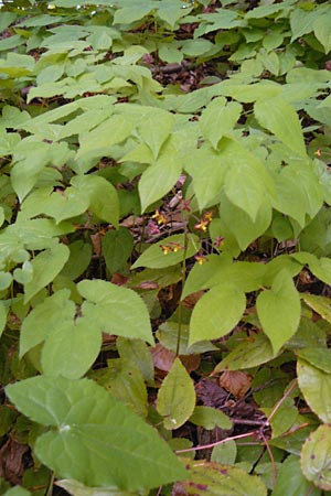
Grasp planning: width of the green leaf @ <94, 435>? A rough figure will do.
~0.06 m

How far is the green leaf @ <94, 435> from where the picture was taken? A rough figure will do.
~0.53 m

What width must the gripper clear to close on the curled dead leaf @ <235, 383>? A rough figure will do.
~0.03 m

